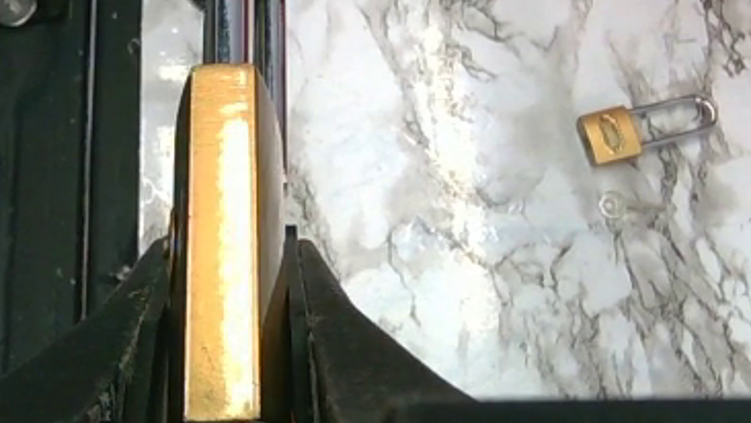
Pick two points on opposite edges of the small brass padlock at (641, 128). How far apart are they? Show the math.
Actual span ≈ 7.8 cm
Edge pixels: (583, 140), (714, 114)
Span in the image = √((714 - 583)² + (140 - 114)²) = 134 px
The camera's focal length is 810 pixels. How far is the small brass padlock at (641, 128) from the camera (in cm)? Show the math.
Distance from the camera = focal length × actual span / span in the image = 810 × 7.8 / 134 = 47.1 cm
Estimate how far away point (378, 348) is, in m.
0.094
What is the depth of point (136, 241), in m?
0.484
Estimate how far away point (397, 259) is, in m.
0.456
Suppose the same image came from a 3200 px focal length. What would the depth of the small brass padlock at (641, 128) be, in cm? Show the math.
Distance from the camera = focal length × actual span / span in the image = 3200 × 7.8 / 134 = 186.3 cm
